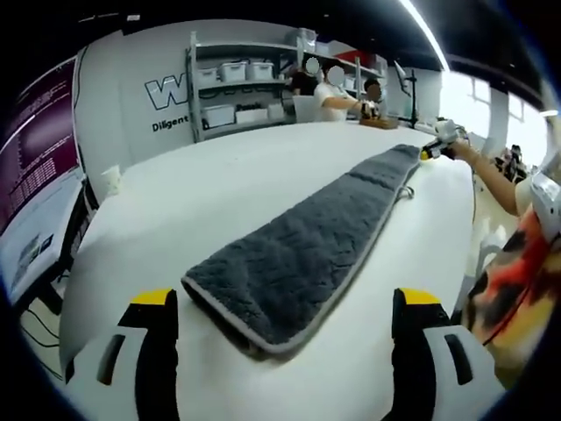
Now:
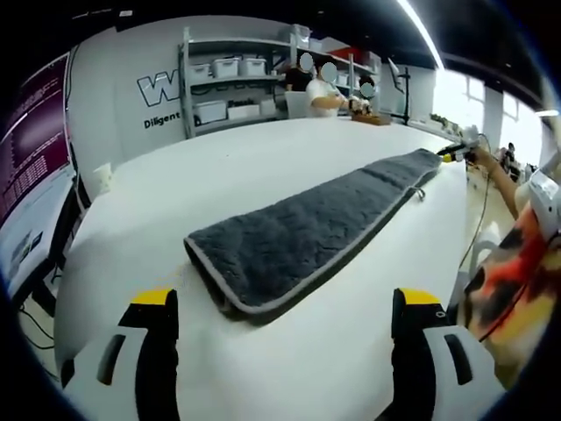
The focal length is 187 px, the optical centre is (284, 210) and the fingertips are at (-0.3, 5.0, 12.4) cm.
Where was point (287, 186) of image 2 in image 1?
[288, 193]
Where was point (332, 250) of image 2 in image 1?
[346, 267]
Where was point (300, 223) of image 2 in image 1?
[304, 240]
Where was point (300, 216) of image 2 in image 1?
[302, 232]
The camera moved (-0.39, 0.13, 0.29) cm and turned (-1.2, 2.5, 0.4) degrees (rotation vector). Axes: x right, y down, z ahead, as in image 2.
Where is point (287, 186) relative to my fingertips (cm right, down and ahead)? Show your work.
Same point in image 1: (288, 193)
Lens distortion: small
Corrected for the turn = (288, 193) rotated by (1.2, -2.5, -0.4) degrees = (280, 189)
Disparity in x = 280 - 287 = -7 px, too small to triangulate
Depth: about 33.5 cm
Right of the camera = (x - centre x) * depth / focal length = (287 - 284) * 33.5 / 187 = 0.5 cm
Down from the camera = (y - centre y) * depth / focal length = (186 - 210) * 33.5 / 187 = -4.3 cm
Offset = (right, down, depth) - fingertips = (0.5, -4.3, 33.5) - (-0.3, 5.0, 12.4) = (0.8, -9.3, 21.1) cm
If I closed now, would that point be between the fingertips? no
